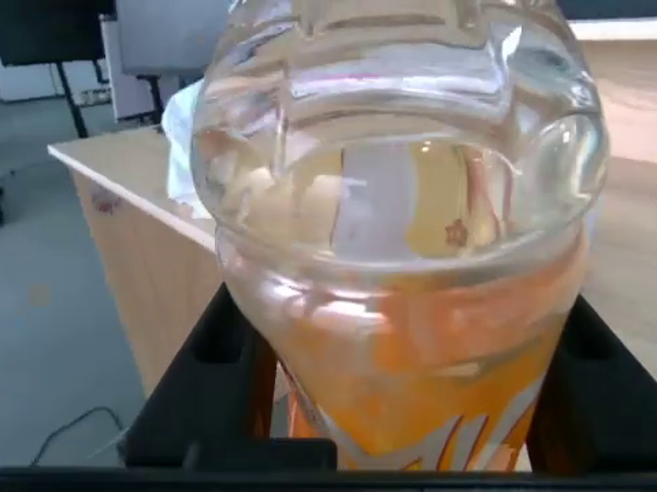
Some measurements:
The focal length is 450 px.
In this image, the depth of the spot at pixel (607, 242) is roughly 390 mm.
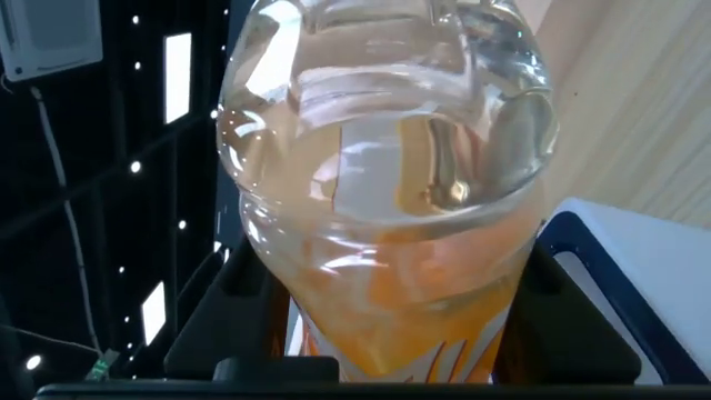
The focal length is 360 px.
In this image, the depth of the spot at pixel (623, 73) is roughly 279 mm.
